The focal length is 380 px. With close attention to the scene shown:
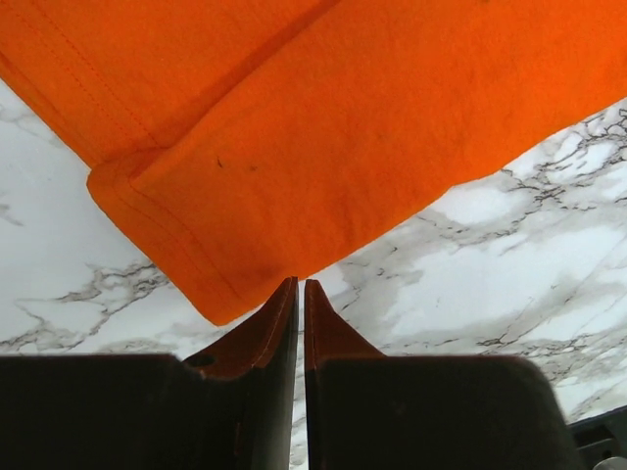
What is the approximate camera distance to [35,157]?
0.16 metres

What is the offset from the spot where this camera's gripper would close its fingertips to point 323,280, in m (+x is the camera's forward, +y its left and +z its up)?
(0.047, -0.010, -0.002)

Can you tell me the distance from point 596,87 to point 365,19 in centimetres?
10.1

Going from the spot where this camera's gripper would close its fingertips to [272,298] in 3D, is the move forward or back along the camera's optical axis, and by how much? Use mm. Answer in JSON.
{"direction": "back", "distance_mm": 28}

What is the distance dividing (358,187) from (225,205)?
56mm

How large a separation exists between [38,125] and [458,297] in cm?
21.2

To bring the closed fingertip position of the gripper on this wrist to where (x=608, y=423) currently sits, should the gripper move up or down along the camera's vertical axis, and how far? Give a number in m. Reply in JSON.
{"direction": "down", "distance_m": 0.110}

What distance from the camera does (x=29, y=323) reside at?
0.19 metres

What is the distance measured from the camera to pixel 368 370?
0.03m

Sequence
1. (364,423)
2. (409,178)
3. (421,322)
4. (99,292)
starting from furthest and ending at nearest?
1. (421,322)
2. (99,292)
3. (409,178)
4. (364,423)

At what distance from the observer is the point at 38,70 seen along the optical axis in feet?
0.46

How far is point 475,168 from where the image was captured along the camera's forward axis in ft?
0.53

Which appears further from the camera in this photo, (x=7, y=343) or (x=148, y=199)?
(x=7, y=343)

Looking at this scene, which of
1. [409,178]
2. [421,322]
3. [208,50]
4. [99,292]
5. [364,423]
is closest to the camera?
[364,423]

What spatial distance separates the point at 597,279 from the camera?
21.1cm

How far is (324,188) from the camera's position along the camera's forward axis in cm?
16.3

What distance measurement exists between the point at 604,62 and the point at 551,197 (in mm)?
61

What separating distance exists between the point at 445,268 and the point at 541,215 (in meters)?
0.05

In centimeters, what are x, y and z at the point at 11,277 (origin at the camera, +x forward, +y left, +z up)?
(18.0, 14.5, -1.8)

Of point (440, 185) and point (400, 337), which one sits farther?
point (400, 337)

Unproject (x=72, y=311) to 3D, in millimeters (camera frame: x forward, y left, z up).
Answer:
(191, 123, -36)

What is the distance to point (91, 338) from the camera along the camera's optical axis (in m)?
0.20

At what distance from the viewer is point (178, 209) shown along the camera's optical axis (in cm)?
15.7

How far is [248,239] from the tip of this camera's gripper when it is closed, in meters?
0.04

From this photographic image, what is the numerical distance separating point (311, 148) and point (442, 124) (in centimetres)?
5.5

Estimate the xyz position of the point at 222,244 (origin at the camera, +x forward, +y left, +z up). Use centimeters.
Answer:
(16.9, 4.1, -0.2)
